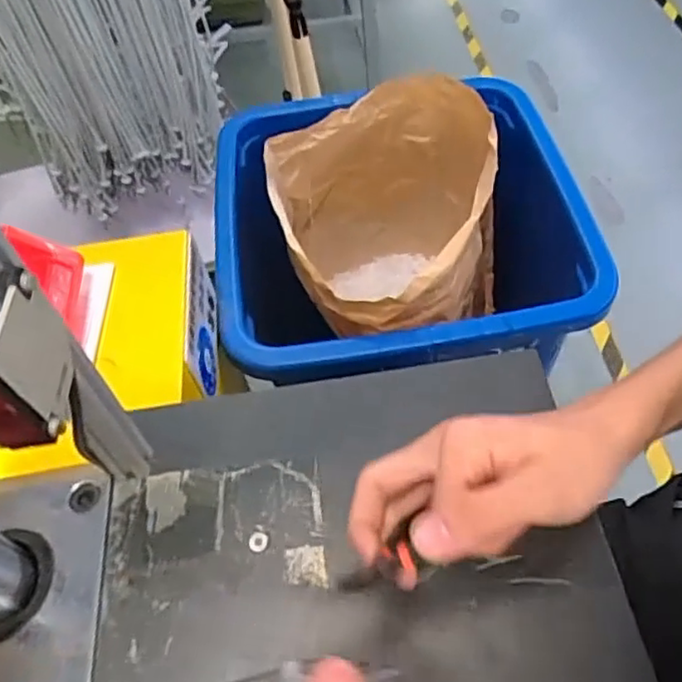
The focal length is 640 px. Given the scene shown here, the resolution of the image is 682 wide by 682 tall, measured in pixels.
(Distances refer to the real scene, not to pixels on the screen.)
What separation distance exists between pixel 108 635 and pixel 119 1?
100.9 centimetres

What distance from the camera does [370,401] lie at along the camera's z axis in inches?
18.73

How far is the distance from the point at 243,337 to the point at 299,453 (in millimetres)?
249

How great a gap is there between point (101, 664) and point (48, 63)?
1040mm

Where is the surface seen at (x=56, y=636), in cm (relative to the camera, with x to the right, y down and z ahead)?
(-15.8, 16.4, 39.6)

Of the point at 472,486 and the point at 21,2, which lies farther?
the point at 21,2

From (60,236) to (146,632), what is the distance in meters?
1.51

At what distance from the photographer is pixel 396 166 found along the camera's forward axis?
3.372 ft

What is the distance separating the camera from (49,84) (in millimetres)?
1134

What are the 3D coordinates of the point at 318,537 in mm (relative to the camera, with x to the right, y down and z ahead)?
(-12, 118, 411)

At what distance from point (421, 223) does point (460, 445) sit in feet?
2.91

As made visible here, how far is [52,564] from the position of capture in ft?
1.38

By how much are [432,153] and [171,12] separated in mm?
534

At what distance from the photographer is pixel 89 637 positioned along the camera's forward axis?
39.3cm

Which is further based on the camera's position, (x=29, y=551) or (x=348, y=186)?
(x=348, y=186)

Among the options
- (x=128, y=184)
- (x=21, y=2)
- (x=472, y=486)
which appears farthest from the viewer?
(x=128, y=184)

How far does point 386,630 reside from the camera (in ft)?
1.23

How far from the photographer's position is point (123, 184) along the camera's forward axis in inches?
54.36

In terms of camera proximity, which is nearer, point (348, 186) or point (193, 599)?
point (193, 599)

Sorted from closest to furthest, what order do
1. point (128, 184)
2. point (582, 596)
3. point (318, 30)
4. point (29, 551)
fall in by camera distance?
point (582, 596) → point (29, 551) → point (128, 184) → point (318, 30)

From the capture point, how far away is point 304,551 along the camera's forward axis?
0.41m

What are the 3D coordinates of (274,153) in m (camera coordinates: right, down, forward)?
(-0.091, -0.260, 0.874)

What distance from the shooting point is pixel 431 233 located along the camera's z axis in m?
1.19
